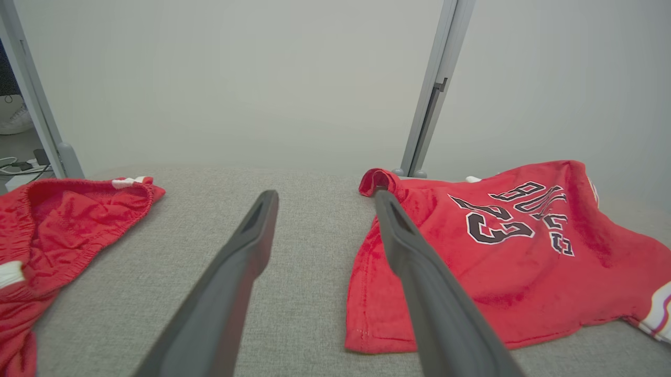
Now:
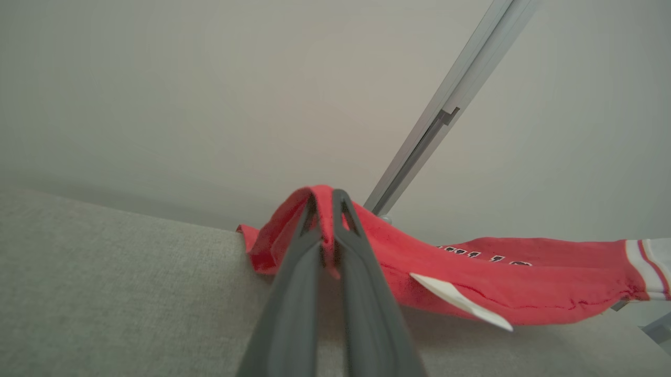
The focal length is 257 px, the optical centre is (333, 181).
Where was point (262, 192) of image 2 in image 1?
[327, 166]
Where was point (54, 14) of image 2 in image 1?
[201, 90]
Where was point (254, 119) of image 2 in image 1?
[313, 119]
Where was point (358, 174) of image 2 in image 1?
[387, 138]
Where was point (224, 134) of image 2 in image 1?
[297, 133]
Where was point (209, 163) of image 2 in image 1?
[292, 154]
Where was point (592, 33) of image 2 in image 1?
out of view
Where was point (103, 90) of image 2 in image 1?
[230, 124]
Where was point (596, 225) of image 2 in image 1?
[613, 134]
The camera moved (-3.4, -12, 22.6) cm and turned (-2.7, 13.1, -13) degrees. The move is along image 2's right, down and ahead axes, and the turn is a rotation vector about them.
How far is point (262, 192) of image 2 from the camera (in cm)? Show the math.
Same point in image 1: (327, 166)
Lens distortion: small
Without the rotation = (327, 166) rotated by (2.7, -13.1, 13) degrees = (272, 145)
Shift in y = 145 - 192 = -47 px
Pixels from centre = 145 - 181 = -36 px
Depth = (focal length * move down - pixels from centre * move ahead) / shift = (257 * (-12) - (-36) * 22.6) / (-47) = (-3084 - (-813.6)) / (-47) = -2270.4 / (-47) = 48.3 cm
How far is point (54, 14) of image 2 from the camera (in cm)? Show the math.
Same point in image 1: (201, 90)
Lens distortion: too large to triangulate
Depth ≈ 30.6 cm
